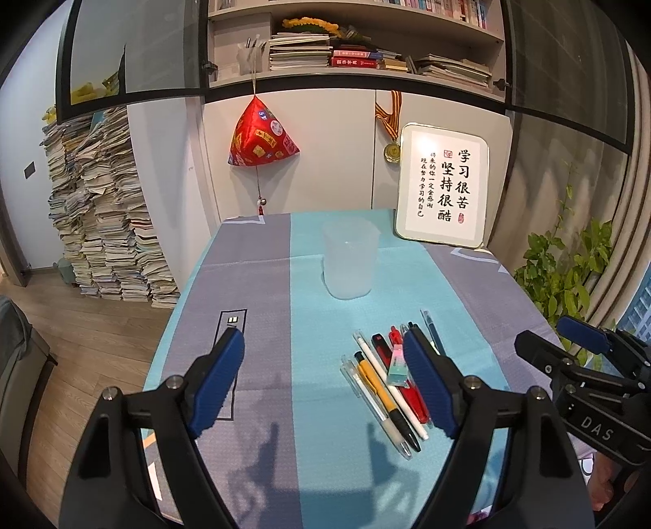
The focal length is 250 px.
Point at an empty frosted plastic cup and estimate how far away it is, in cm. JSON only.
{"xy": [350, 261], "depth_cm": 31.3}
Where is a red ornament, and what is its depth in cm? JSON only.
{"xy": [263, 138], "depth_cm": 53.9}
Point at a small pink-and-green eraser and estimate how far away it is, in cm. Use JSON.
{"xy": [398, 364], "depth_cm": 24.1}
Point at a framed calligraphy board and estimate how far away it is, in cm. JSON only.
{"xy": [444, 191], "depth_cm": 44.3}
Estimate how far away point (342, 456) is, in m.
0.179
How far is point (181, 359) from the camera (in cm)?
25.9
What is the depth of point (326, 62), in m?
0.571
